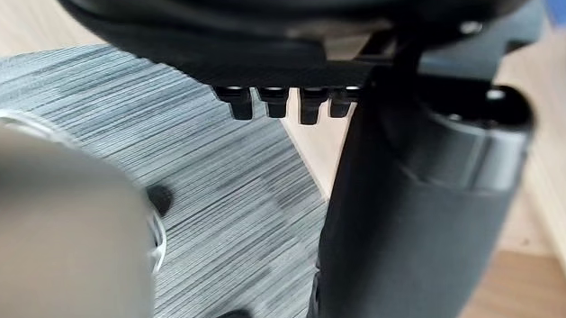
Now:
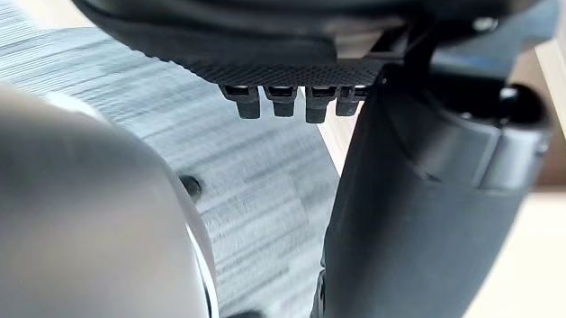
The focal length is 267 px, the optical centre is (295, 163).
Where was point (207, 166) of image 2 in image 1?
[176, 177]
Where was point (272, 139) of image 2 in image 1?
[241, 145]
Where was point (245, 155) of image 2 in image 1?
[215, 162]
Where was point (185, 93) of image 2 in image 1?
[147, 108]
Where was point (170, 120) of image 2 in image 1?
[134, 136]
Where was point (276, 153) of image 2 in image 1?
[247, 157]
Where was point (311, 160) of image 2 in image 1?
[282, 162]
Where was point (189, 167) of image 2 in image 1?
[158, 180]
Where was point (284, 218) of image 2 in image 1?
[261, 220]
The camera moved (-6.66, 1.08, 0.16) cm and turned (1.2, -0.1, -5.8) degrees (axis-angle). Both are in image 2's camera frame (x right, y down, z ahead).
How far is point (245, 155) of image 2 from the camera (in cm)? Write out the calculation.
In image 1: (215, 162)
Lens distortion: small
Corrected for the turn = (215, 162) rotated by (-1.2, 0.1, 5.8) degrees = (216, 160)
Parallax in x = 216 − 245 = -29 px
Pixels from centre = 216 − 295 = -79 px
Depth = (focal length × move right − pixels from centre × move ahead) / parallax = (267 × (-6.66) − (-79) × 0.16) / (-29) = (-1778.22 − (-12.64)) / (-29) = -1765.58 / (-29) = 60.9 cm
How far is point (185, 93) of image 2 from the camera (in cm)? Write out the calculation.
In image 1: (147, 108)
Lens distortion: small
Corrected for the turn = (147, 108) rotated by (-1.2, 0.1, 5.8) degrees = (154, 99)
Parallax in x = 154 − 185 = -31 px
Pixels from centre = 154 − 295 = -141 px
Depth = (focal length × move right − pixels from centre × move ahead) / parallax = (267 × (-6.66) − (-141) × 0.16) / (-31) = (-1778.22 − (-22.56)) / (-31) = -1755.66 / (-31) = 56.6 cm
